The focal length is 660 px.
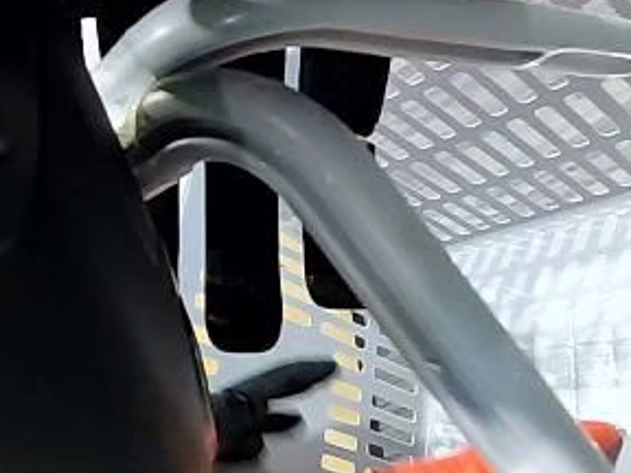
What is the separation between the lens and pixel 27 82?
51 millimetres

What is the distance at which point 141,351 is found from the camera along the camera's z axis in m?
0.067

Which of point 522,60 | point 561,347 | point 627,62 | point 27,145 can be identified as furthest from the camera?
point 561,347

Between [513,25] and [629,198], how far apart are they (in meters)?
0.292

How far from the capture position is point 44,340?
5.9 cm

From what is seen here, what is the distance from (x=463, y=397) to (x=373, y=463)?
29.8cm

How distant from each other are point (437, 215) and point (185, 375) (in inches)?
13.35

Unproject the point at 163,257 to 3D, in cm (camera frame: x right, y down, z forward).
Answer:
(-1.7, 0.2, 7.1)

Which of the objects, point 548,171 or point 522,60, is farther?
point 548,171

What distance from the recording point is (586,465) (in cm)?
9.4

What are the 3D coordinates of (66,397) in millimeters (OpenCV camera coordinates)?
(-25, 16, 65)

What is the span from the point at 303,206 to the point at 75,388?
3.6 cm

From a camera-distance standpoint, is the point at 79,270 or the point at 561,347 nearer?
the point at 79,270

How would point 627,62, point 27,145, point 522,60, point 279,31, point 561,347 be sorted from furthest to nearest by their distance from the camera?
point 561,347 > point 627,62 > point 522,60 > point 279,31 > point 27,145

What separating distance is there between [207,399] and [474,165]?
12.00 inches

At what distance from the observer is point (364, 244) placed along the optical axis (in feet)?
0.275

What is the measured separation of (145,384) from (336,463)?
1.018ft

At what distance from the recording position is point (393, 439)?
38.1 cm

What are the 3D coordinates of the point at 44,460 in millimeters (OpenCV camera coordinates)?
(-30, 25, 70)

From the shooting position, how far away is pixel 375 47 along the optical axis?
3.50 inches

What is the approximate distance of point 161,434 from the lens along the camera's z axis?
7.6cm

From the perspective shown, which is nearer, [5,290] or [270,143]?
[5,290]

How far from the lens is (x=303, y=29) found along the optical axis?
7.8 centimetres
